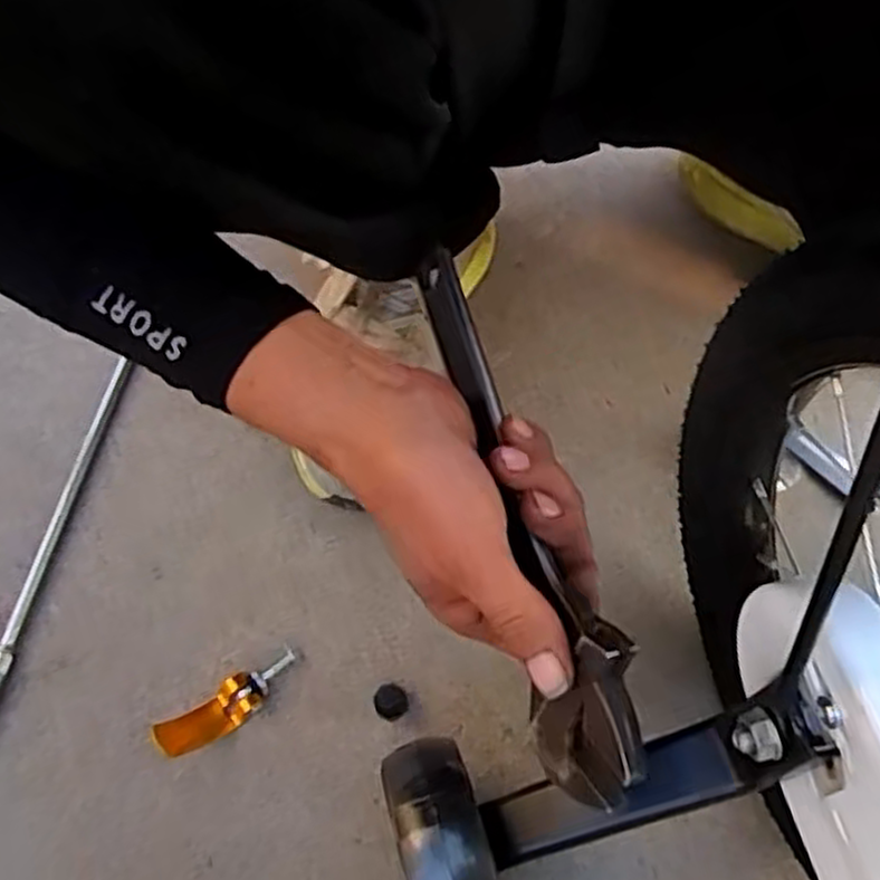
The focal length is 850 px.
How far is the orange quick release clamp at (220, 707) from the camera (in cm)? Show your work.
Edges: (159, 749), (299, 658)
Actual span parallel to the image plane ≈ 9.1 cm
Apparent span = sqrt((299 - 159)^2 + (749 - 658)^2) = 167 px
Distance from the camera = focal length * actual span / apparent span = 850 * 9.1 / 167 = 46.3 cm
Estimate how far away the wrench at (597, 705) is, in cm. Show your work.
Edges: (445, 249), (587, 806)
Actual span parallel to the image plane ≈ 24.0 cm
Apparent span = sqrt((587 - 445)^2 + (806 - 249)^2) = 575 px
Distance from the camera = focal length * actual span / apparent span = 850 * 24.0 / 575 = 35.5 cm
